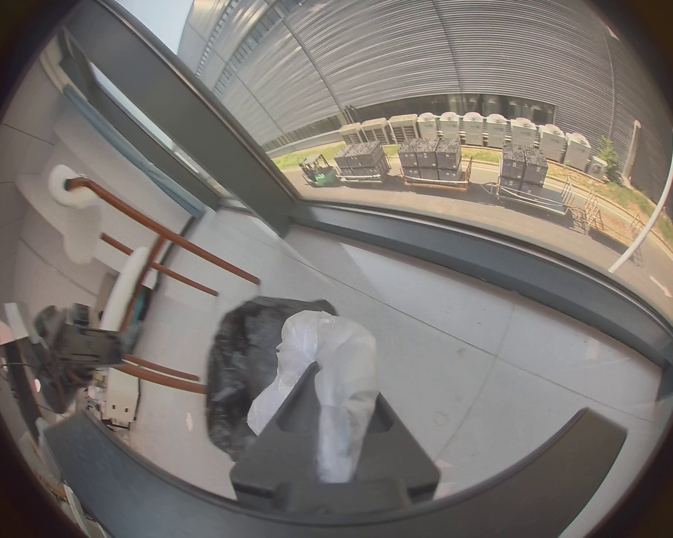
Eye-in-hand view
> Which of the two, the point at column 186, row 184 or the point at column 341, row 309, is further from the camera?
point at column 186, row 184
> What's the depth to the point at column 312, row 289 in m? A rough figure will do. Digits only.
0.6
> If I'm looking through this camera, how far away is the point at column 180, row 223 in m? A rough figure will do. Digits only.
2.1
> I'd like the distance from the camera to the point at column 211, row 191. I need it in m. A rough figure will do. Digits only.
1.6
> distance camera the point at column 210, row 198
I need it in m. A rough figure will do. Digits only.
1.6
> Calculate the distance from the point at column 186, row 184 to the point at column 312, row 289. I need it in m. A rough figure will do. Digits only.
1.9
